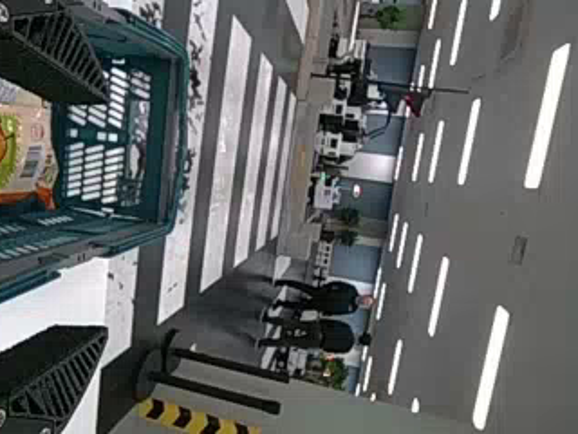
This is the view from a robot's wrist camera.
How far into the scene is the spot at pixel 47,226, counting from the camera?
0.364 meters or so.

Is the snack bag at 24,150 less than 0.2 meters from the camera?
no

